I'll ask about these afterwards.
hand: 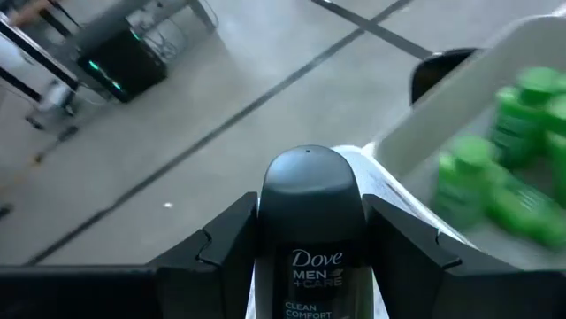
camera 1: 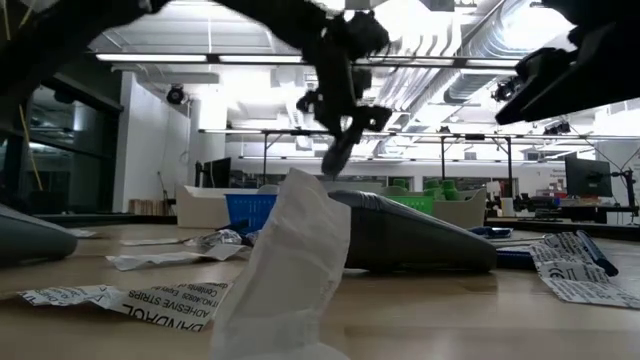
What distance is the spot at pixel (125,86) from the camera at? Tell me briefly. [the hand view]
Maybe 8.0 ft.

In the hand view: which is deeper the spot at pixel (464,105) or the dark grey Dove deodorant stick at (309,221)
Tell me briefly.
The spot at pixel (464,105) lies farther out.

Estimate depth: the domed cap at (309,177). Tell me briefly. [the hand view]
Depth: 0.3 ft.

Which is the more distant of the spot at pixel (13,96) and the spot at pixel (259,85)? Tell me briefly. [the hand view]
The spot at pixel (13,96).

